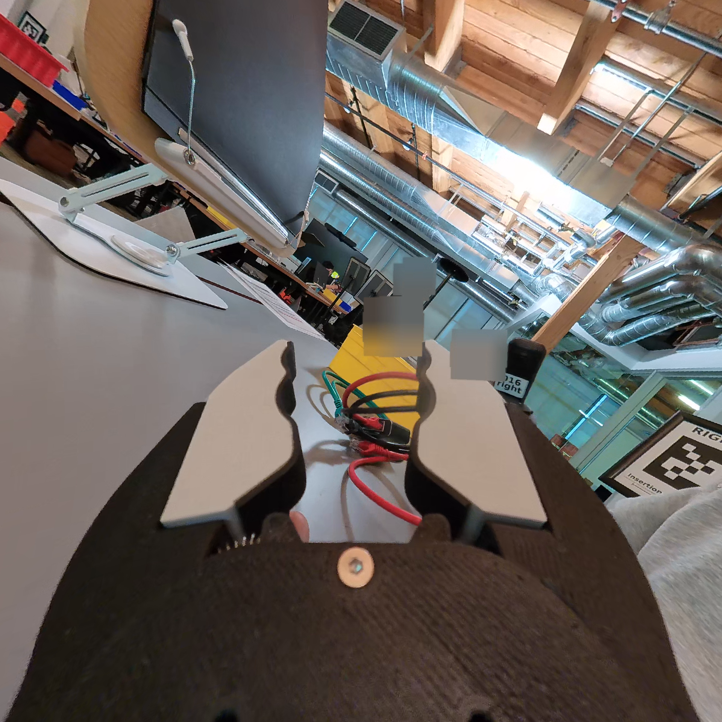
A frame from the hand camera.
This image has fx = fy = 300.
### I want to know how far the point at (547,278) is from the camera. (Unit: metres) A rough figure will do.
Estimated at 4.0 meters.

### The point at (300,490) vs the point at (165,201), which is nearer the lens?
Looks like the point at (300,490).

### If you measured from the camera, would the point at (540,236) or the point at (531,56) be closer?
The point at (531,56), I think.

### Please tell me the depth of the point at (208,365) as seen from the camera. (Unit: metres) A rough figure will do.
Approximately 0.3 meters.

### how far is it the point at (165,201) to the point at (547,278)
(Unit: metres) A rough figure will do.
Looks like 4.6 meters.

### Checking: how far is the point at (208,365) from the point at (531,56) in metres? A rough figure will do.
3.8 meters or so.

